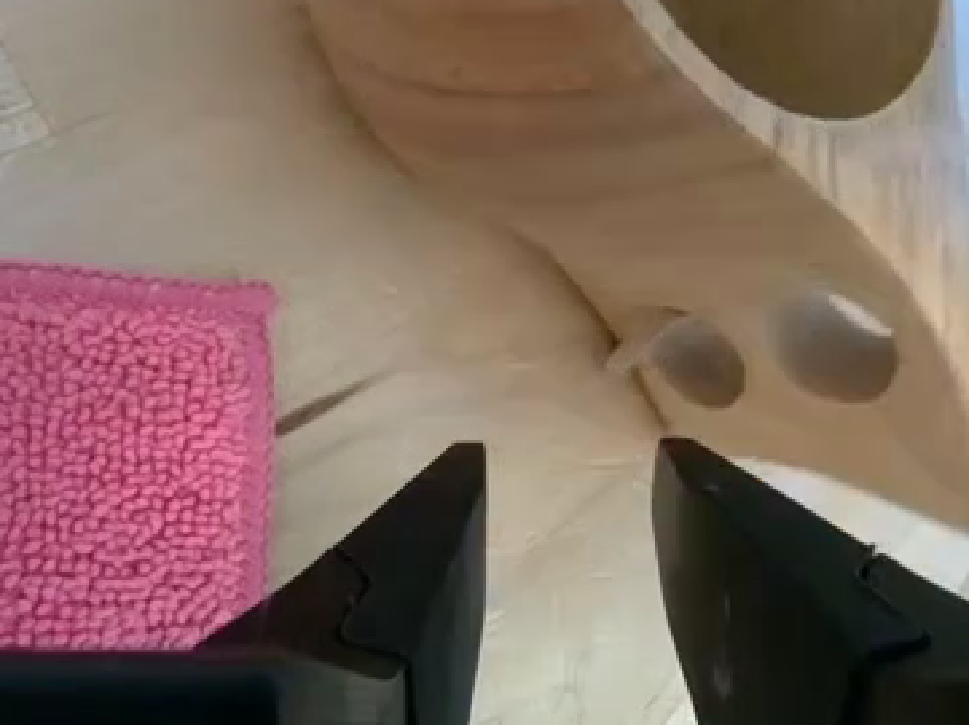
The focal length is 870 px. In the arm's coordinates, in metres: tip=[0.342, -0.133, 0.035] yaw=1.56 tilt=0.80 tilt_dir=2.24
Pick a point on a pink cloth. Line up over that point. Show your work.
Pink cloth: pixel (46, 393)
Going straight down, the gripper lands at: (395, 469)
Offset right in the picture ≈ -0.051 m
Offset up in the picture ≈ 0.011 m
Picture right, in the arm's axes = (cos(yaw), sin(yaw)) = (cos(1.56), sin(1.56)) = (0.011, 1.000)
Picture up, in the arm's axes = (-sin(yaw), cos(yaw)) = (-1.000, 0.011)
Move = offset right × picture right + offset up × picture up = -0.051 × (0.011, 1.000) + 0.011 × (-1.000, 0.011) = (-0.012, -0.051) m
Goal = tip + move = (0.342, -0.133) + (-0.012, -0.051) = (0.330, -0.184) m
Distance to move = √((-0.012)² + (-0.051)²) = 0.052 m
Lined up before the move (within 0.02 m)? 0.052 ≥ 0.02, so no
